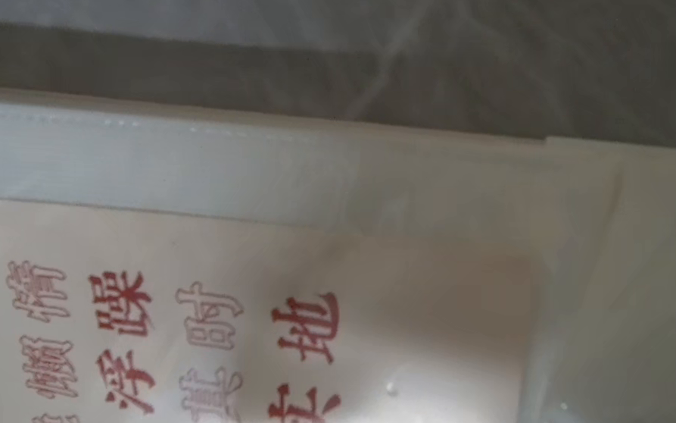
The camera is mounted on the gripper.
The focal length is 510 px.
Q1. Which is the more distant of point x=104, y=343 and point x=416, y=99?
A1. It would be point x=104, y=343.

Q2. Could you estimate how far point x=317, y=71 is from the camera?
A2. I'd estimate 106mm.

Q3. Say the depth of point x=360, y=258.
A3. Estimated at 104mm.

Q4. farther from camera: point x=150, y=273 than point x=585, y=418? Answer yes or no.
A4. yes

Q5. Depth reading at point x=95, y=305?
A5. It's about 123mm away.

Q6. Measure how far point x=360, y=258 and point x=317, y=71 are from each other.
A6. Roughly 36mm.

